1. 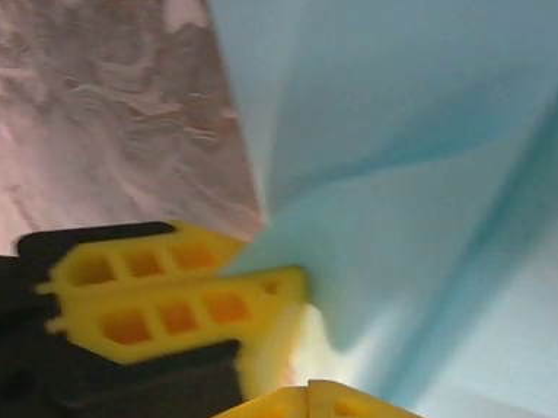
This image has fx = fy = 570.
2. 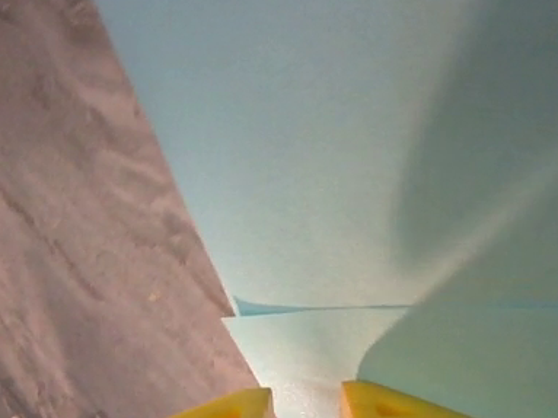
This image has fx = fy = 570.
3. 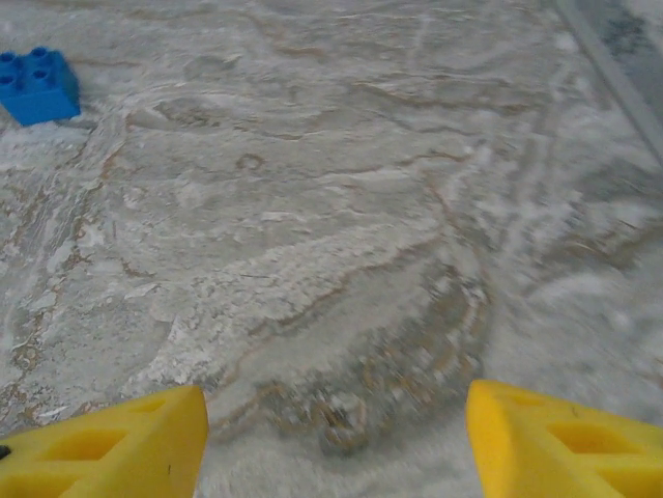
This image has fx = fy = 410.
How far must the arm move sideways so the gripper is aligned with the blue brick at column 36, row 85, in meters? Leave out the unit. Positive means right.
-0.158
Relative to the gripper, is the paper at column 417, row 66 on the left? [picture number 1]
no
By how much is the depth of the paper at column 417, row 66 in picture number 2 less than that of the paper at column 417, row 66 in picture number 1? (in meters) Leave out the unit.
0.054
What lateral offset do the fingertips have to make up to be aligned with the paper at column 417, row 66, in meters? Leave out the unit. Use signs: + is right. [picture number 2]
0.012
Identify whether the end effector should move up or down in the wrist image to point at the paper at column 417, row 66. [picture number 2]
up
